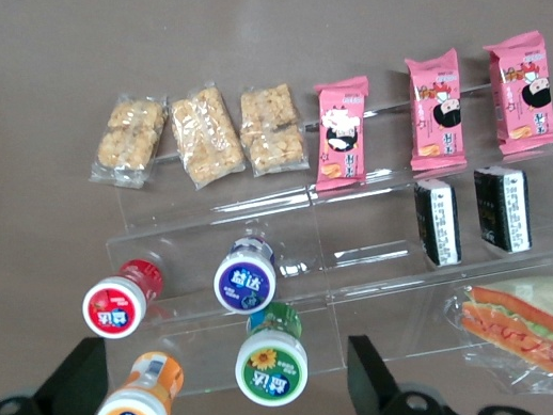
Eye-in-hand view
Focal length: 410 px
(1) Is the green gum located at (273,361) nearer the camera than the spot at (100,190), or is it the reverse?
Solution: green gum located at (273,361)
(2) Depth check: which is nearer the camera, the spot at (484,52) or the spot at (259,328)?
Solution: spot at (259,328)
(3) Check whether the distance from the camera to the spot at (90,413) exceeds 260 mm. (yes/no)
Solution: No
(4) Using depth, how far is the spot at (548,364) from the green gum located at (273,361) in mm?
Solution: 203
(5) camera to the spot at (430,169) distance pls
(in mm)
Solution: 464
(6) what depth is the spot at (59,12) at
(in mm)
Solution: 496
